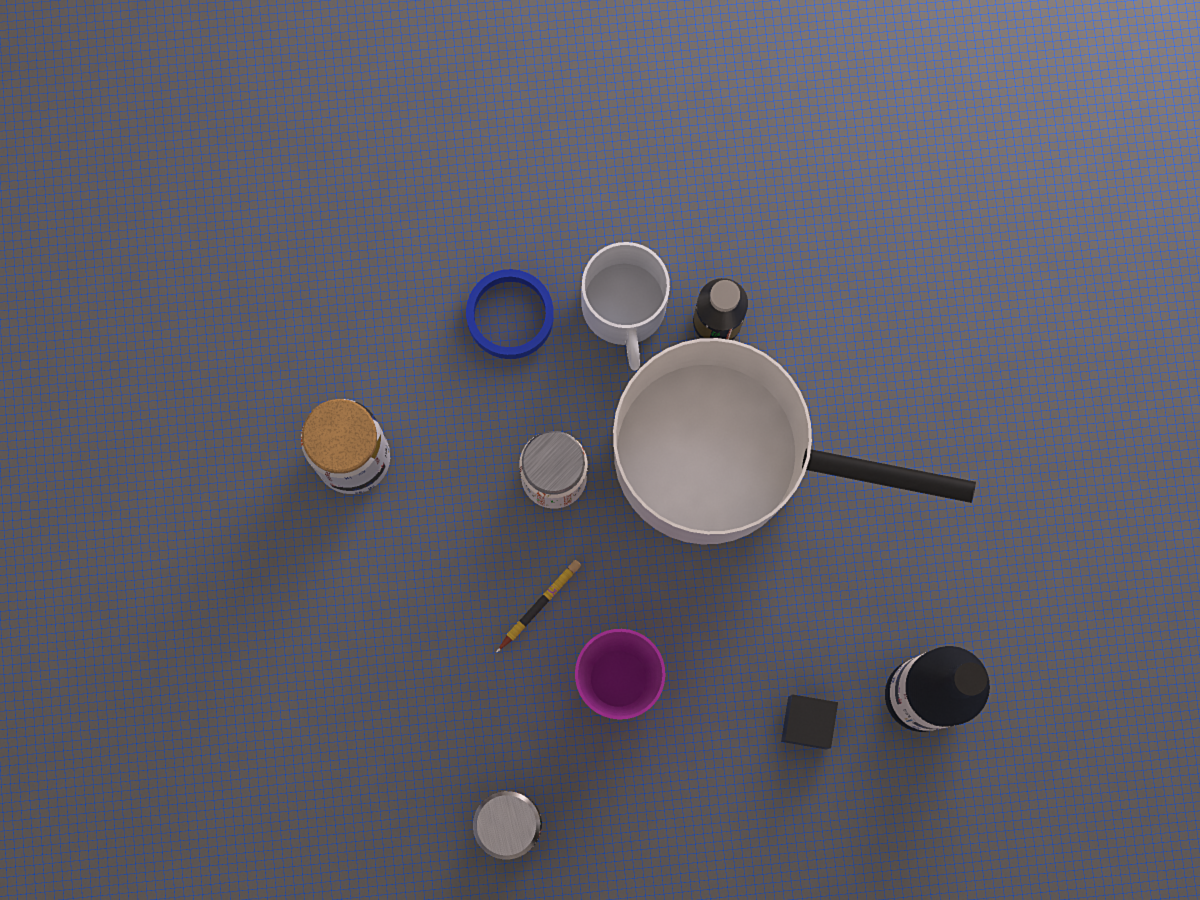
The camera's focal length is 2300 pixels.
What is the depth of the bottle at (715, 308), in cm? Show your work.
Physical size ≈ 5.0 cm
Endpoints: (696, 304), (744, 316)
Size in the image = sqrt((744 - 696)^2 + (316 - 304)^2) = 49 px
Distance from the camera = focal length * physical size / size in the image = 2300 * 5.0 / 49 = 234.7 cm
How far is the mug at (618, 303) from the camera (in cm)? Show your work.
Physical size ≈ 10.5 cm
Endpoints: (601, 338), (647, 248)
Size in the image = sqrt((647 - 601)^2 + (338 - 248)^2) = 101 px
Distance from the camera = focal length * physical size / size in the image = 2300 * 10.5 / 101 = 239.1 cm
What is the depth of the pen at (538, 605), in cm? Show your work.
Physical size ≈ 12.5 cm
Endpoints: (496, 651), (578, 562)
Size in the image = sqrt((578 - 496)^2 + (651 - 562)^2) = 121 px
Distance from the camera = focal length * physical size / size in the image = 2300 * 12.5 / 121 = 237.6 cm
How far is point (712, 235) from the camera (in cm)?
245.8
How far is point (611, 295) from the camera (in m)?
2.44
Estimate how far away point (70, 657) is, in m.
2.38
